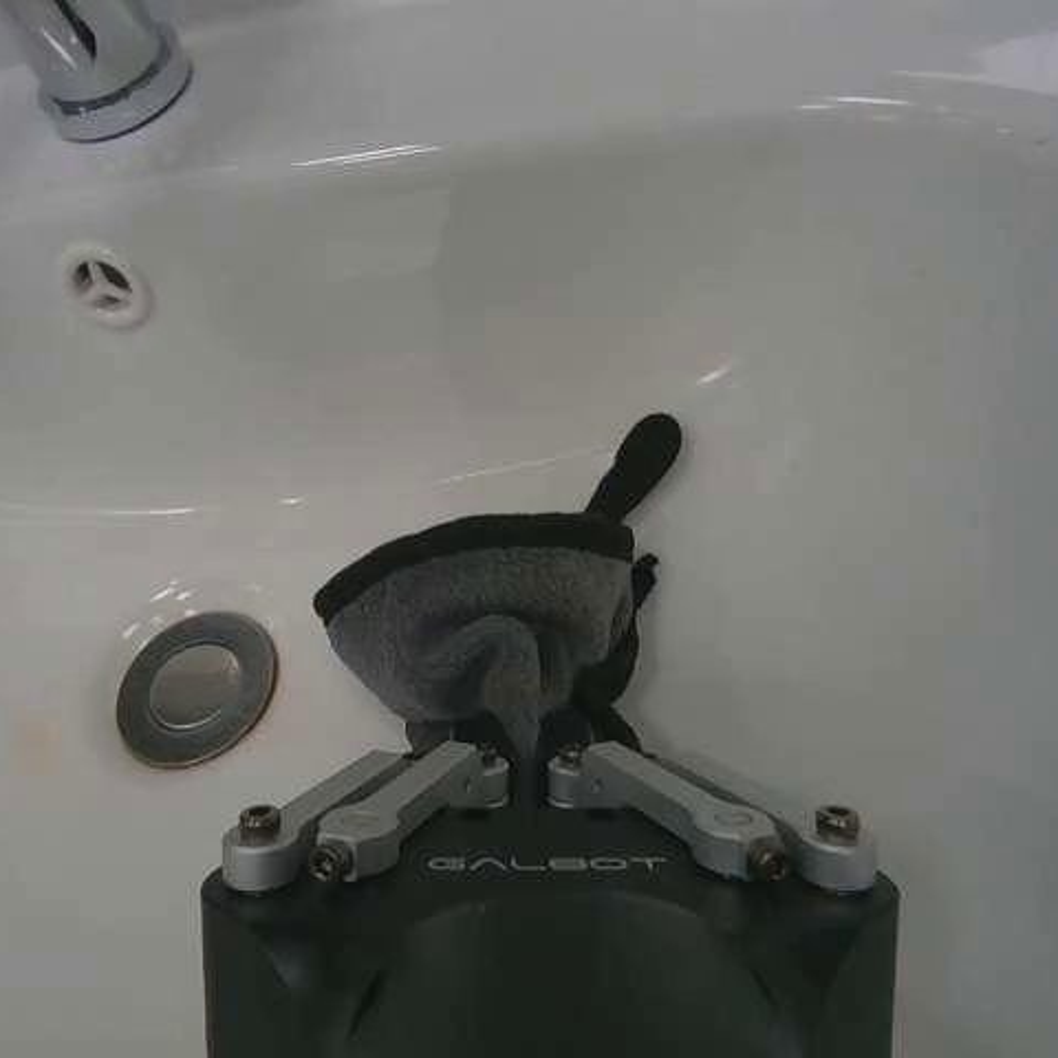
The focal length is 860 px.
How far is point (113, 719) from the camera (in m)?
0.299
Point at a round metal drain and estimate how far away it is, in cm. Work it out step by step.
Position in the image: (199, 684)
Edges: (132, 752), (257, 627)
Size in pixels = √((257 − 132)² + (752 − 627)²) = 177 px
Actual size ≈ 5.8 cm
Distance from the camera = focal length × actual size / size in pixels = 860 × 5.8 / 177 = 28.2 cm
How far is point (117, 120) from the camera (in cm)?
27.1
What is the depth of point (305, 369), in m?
0.282
